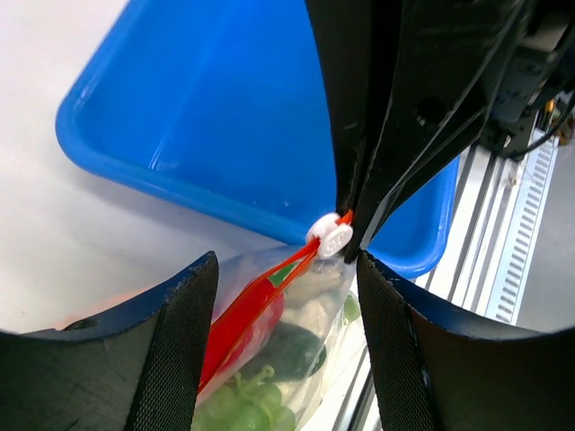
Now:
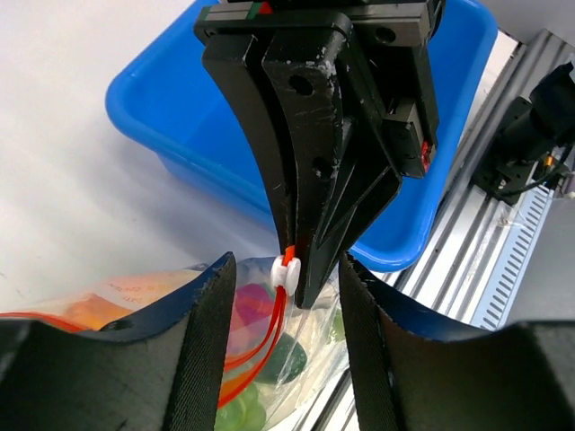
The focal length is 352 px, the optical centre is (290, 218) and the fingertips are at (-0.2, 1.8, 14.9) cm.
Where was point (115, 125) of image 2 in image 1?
[69, 157]
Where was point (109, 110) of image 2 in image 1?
[61, 142]
